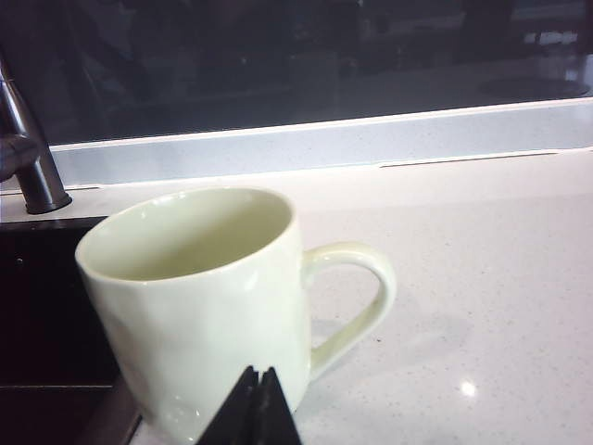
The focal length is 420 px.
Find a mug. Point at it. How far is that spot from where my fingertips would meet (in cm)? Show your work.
Where the fingertips would meet: pixel (262, 385), depth ≈ 9.6 cm
Mug: pixel (199, 298), depth ≈ 13.9 cm
Forward = object depth - fingertip depth = 13.9 - 9.6 = 4.3 cm
Right of the fingertips ≈ -2.5 cm
Down from the fingertips ≈ -1.2 cm
Total distance = √(forward² + right² + down²) = √(4.3² + (-2.5)² + (-1.2)²) = 5.1 cm
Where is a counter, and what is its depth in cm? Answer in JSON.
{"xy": [483, 305], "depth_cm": 24.9}
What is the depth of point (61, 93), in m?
0.509
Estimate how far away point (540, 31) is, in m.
0.442
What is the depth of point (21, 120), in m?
0.448
